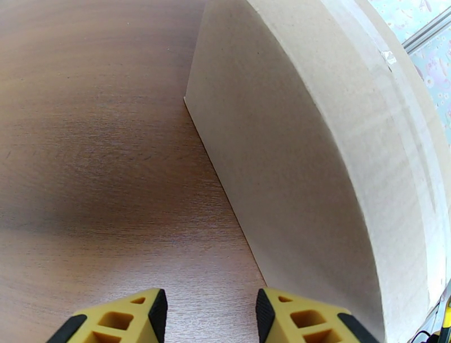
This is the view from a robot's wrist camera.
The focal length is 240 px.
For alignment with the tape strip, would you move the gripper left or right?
Right.
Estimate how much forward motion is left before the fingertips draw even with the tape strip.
1.7 inches.
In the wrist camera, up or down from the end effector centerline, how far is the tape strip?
Up 3.3 inches.
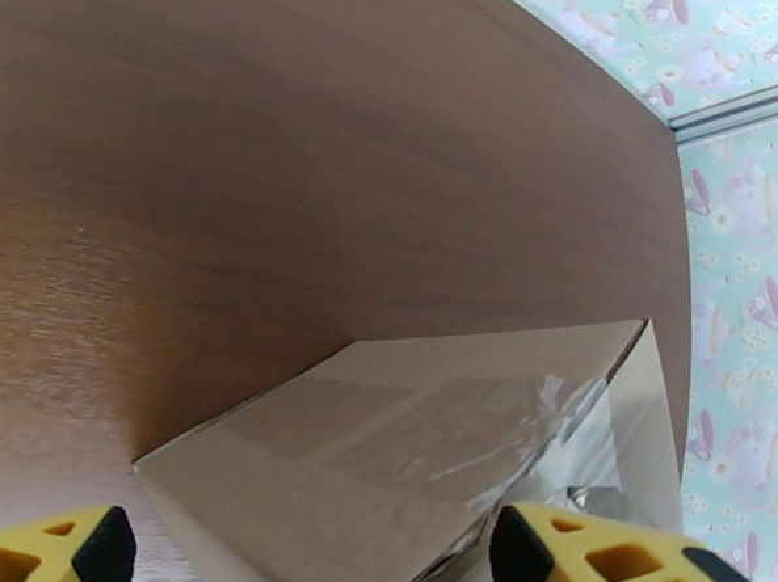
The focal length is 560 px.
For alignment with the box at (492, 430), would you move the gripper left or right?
Right.
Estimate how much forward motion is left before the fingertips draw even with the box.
1.5 inches.
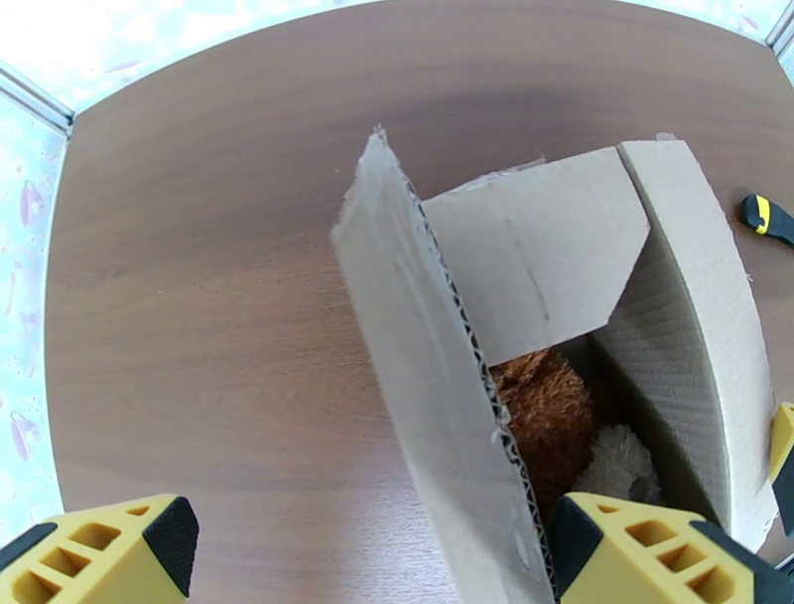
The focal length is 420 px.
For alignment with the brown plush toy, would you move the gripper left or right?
Right.
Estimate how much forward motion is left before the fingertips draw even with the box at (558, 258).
3.1 inches.
